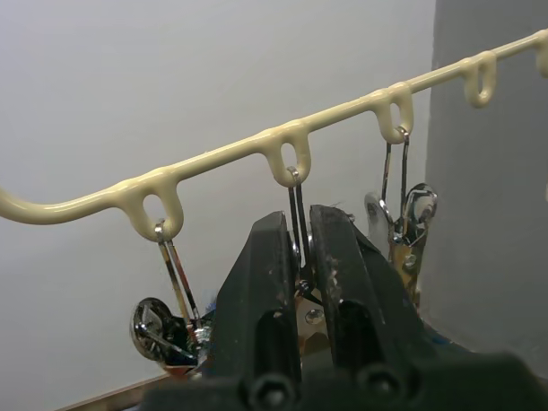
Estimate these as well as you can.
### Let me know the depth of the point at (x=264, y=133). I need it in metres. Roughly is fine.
0.12 m

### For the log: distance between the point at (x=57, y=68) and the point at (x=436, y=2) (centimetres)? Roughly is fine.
74 cm

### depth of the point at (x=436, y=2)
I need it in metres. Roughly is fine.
0.73 m

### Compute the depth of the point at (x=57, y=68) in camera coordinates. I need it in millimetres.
592 mm

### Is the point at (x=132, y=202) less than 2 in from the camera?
no

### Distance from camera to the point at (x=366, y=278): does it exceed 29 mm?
yes

